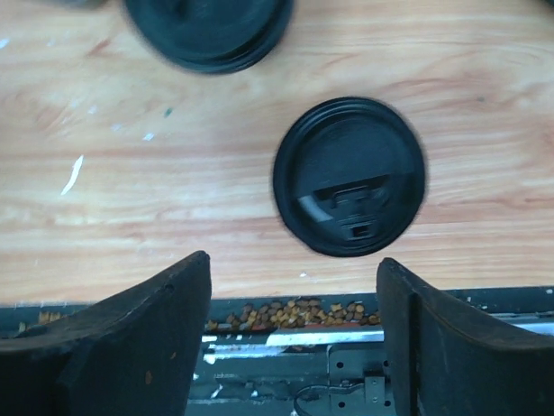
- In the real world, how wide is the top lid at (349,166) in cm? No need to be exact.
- 9cm.
